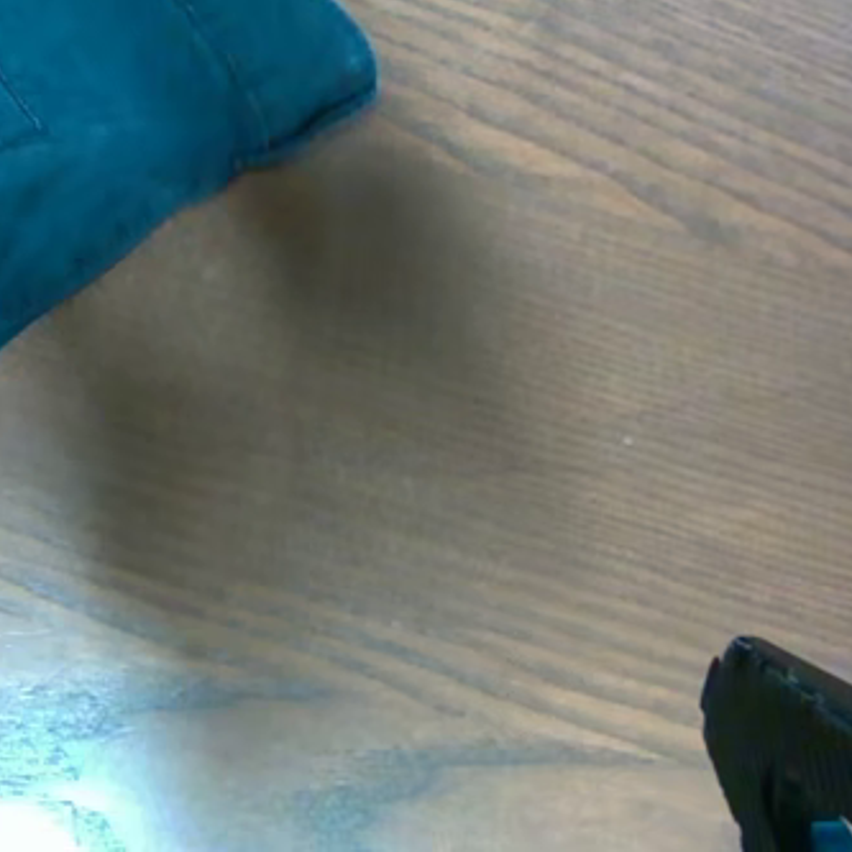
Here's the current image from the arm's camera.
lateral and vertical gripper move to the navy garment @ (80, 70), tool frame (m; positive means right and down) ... [-0.063, -0.052]
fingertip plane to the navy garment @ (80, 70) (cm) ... 16.7
